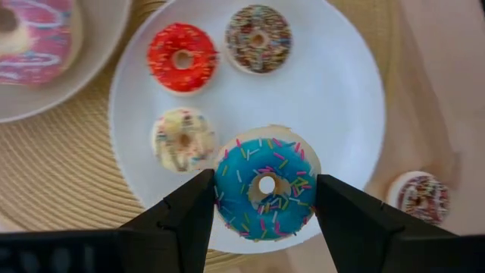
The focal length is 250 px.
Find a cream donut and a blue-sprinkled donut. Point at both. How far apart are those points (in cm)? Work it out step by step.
Cream donut: pixel (182, 140), depth ≈ 17.3 cm
Blue-sprinkled donut: pixel (264, 164), depth ≈ 9.7 cm
Gap in the image plane ≈ 5.3 cm
Depth gap = 17.3 - 9.7 = 7.6 cm
Straight-line distance = √(gap in the image plane² + depth gap²) = √(5.3² + 7.6²) = 9.3 cm
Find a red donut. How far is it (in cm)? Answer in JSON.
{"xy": [182, 56], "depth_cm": 17.0}
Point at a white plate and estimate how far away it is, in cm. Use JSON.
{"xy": [342, 114], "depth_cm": 17.9}
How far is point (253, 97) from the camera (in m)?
0.184
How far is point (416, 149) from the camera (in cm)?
20.8
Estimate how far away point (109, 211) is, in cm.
19.6
